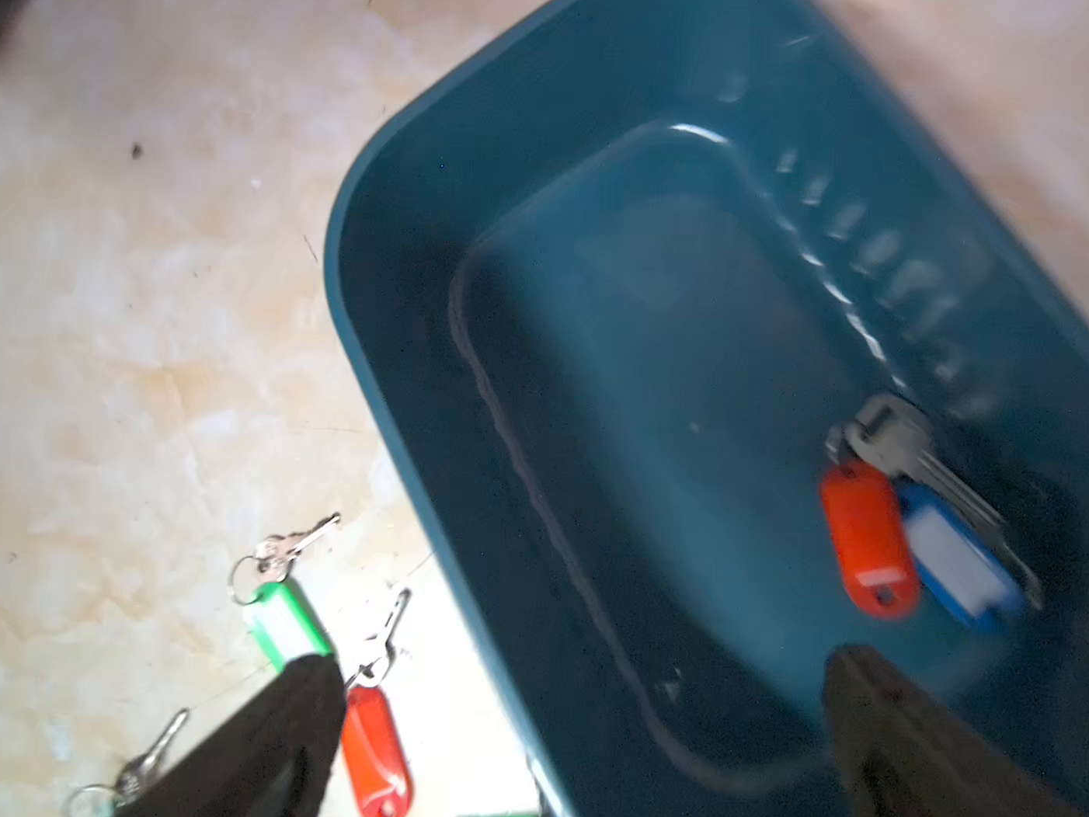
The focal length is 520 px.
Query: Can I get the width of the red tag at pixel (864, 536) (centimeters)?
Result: 2.2cm
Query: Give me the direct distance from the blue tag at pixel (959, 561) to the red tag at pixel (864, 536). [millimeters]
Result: 32mm
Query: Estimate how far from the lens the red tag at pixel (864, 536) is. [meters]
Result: 0.173m
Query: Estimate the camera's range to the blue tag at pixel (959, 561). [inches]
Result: 6.8in
